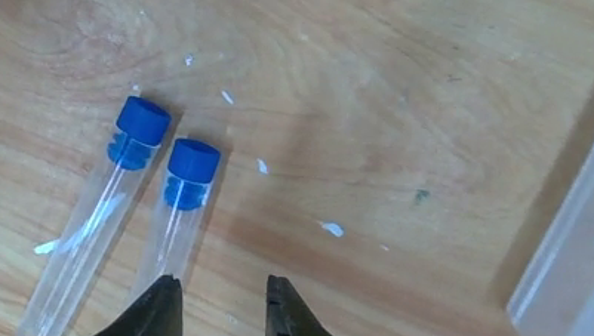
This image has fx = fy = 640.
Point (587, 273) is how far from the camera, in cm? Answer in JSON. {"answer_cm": 17.8}
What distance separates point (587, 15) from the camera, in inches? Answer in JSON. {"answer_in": 6.6}
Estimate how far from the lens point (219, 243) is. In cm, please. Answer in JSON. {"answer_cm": 18.0}
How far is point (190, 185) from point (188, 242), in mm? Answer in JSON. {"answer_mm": 21}
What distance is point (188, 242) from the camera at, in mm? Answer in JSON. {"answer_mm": 180}
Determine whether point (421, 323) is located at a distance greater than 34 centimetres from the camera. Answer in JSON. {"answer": false}
